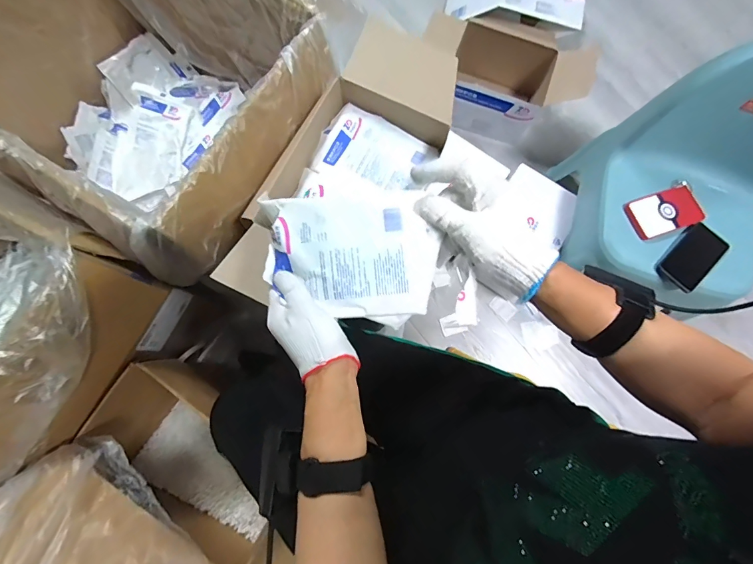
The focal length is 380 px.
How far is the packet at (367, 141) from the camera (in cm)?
61.8
